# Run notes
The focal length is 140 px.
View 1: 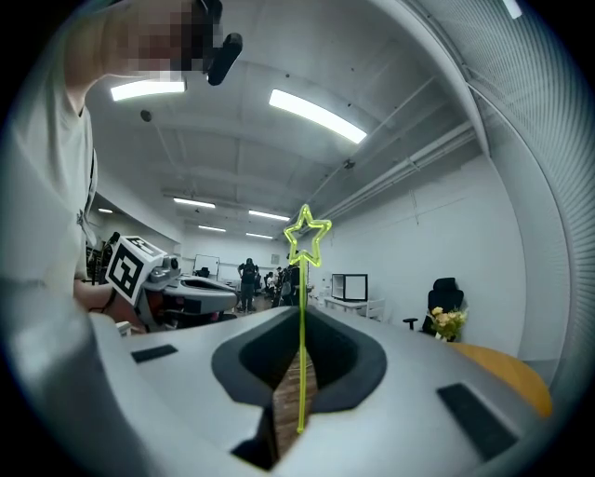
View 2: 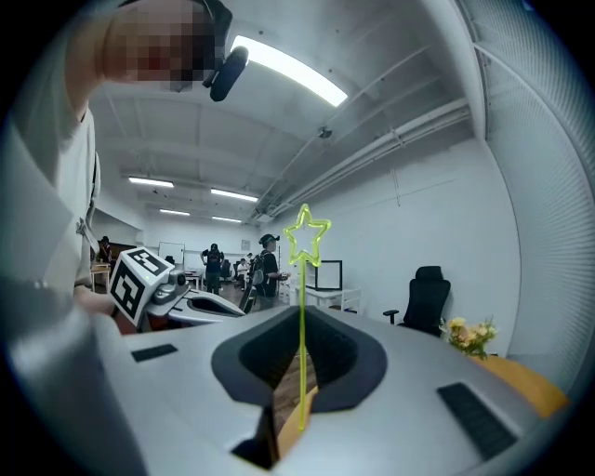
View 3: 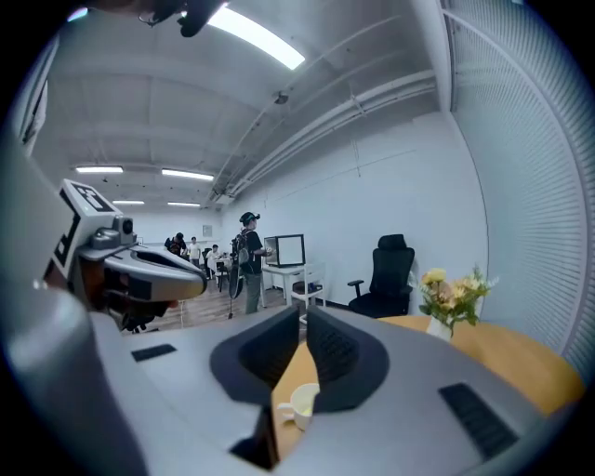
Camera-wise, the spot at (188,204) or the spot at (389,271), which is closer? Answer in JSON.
{"answer": "spot at (389,271)"}
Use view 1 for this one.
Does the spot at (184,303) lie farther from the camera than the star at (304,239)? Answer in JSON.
{"answer": false}
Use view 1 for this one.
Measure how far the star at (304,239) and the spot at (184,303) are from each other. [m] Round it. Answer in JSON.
{"answer_m": 5.9}
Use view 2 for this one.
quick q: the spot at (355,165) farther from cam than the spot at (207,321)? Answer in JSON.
{"answer": true}
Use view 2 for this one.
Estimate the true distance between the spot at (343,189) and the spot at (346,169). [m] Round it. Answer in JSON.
{"answer_m": 0.7}
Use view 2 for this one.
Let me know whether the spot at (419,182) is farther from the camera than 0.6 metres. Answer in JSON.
{"answer": true}
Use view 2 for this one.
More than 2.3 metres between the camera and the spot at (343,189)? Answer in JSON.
{"answer": true}
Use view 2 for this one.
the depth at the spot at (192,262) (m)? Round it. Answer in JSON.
{"answer_m": 5.2}
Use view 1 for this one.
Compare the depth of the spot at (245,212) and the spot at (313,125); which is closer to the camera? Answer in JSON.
{"answer": "spot at (313,125)"}
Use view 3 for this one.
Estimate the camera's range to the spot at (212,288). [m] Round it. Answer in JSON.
{"answer_m": 3.5}
